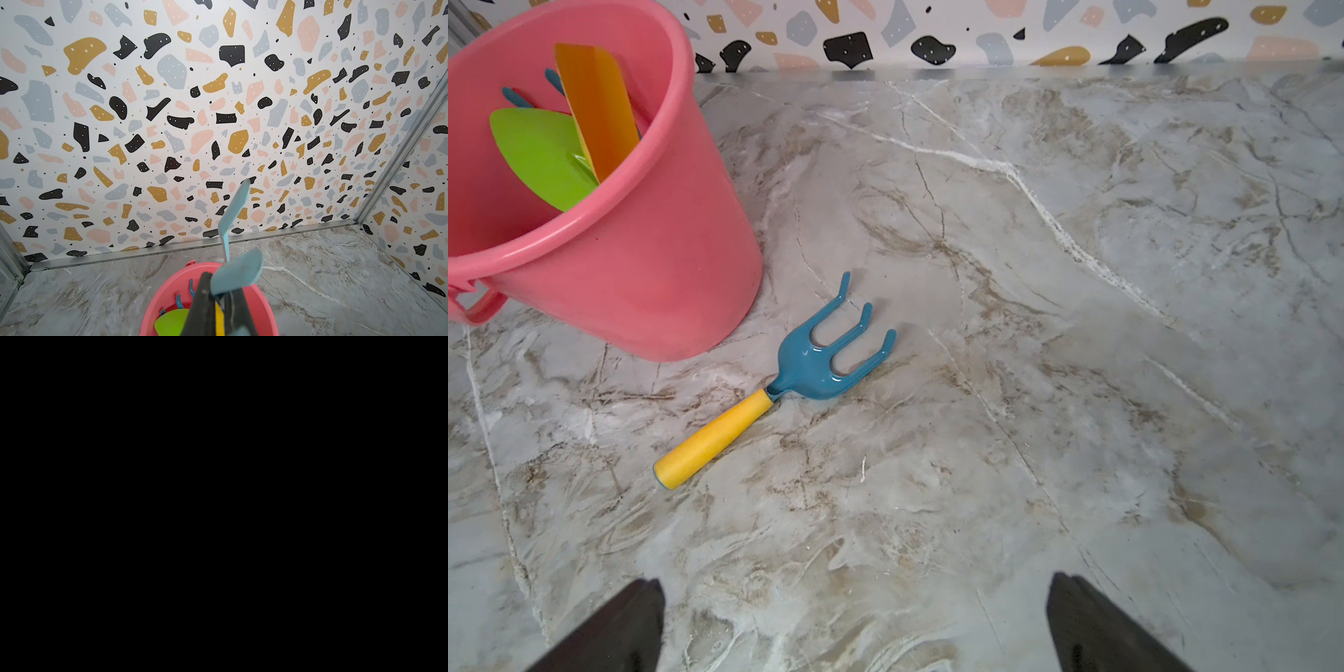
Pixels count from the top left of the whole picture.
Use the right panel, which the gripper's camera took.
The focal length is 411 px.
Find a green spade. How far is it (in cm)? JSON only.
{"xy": [538, 155], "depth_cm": 29.7}
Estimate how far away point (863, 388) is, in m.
0.335
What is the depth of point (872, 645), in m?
0.269
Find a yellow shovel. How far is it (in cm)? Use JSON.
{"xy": [598, 108], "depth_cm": 27.3}
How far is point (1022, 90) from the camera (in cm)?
41.3
